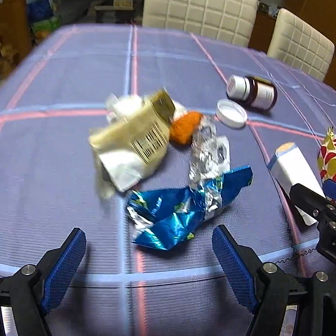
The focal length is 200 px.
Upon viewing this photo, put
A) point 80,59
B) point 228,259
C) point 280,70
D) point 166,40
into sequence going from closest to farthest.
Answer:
point 228,259 < point 80,59 < point 166,40 < point 280,70

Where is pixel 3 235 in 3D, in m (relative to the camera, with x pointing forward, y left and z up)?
(0.105, 0.121, -0.050)

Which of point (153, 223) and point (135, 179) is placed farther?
point (135, 179)

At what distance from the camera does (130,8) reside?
7.506 feet

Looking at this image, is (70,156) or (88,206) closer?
(88,206)

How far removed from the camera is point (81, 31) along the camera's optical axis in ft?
1.17

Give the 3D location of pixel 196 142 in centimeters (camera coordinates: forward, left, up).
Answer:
(16.8, -2.4, 2.2)

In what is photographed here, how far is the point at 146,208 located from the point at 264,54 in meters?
0.62

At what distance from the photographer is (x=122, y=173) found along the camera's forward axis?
0.14 metres

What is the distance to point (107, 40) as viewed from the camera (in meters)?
0.33

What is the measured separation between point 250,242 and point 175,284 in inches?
2.76

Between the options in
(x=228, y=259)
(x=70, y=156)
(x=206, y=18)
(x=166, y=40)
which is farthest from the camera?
(x=206, y=18)

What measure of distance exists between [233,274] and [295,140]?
0.796 ft

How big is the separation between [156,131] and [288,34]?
2.613 feet

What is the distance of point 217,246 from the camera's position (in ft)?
0.36

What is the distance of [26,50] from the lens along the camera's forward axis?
1.44 meters

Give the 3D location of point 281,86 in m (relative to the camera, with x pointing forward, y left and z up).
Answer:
(0.363, -0.256, 0.180)

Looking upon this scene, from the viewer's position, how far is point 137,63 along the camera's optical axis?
0.28 m

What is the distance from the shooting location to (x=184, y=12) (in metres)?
0.50

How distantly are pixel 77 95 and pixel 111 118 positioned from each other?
81mm

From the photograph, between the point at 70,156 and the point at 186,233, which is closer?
the point at 186,233

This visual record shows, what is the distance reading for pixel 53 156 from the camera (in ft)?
0.51

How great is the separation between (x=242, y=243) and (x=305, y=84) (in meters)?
0.55
